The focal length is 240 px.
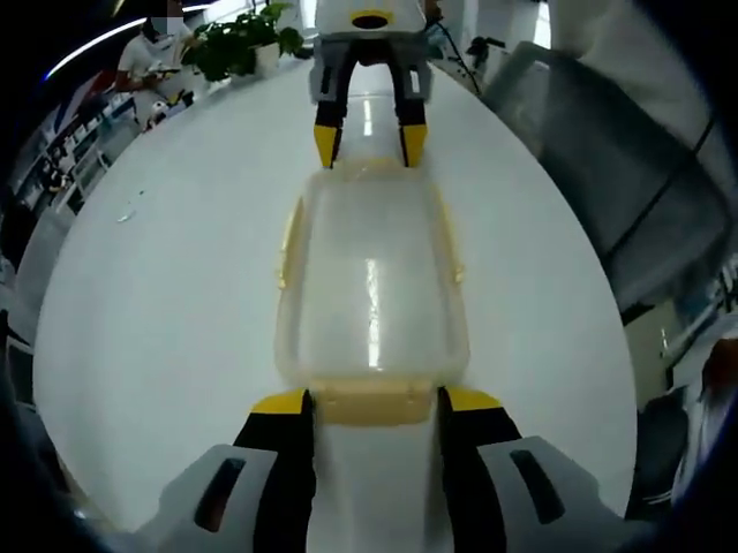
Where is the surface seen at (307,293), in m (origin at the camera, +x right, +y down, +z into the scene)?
(-0.044, 0.010, 0.153)

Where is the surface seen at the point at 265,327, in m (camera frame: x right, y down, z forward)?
(-0.070, 0.032, 0.143)

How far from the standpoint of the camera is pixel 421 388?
116 mm

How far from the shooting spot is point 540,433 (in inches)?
4.07

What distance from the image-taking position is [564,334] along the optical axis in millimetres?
134

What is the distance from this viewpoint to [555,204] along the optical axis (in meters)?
0.20

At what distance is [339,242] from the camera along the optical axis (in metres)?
0.17

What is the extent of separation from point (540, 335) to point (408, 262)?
0.11 meters

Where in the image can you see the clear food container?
(371, 288)

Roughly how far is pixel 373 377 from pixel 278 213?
149mm

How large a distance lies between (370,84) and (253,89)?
0.34 meters

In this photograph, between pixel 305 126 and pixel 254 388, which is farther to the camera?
pixel 305 126

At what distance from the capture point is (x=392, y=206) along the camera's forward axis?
19.0cm

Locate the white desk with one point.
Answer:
[162,311]

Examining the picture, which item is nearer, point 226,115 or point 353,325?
point 353,325

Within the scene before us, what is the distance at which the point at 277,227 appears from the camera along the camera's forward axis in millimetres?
183

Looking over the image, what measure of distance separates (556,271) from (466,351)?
109 millimetres

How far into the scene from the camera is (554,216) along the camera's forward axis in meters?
0.19

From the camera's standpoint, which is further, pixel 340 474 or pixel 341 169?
pixel 341 169
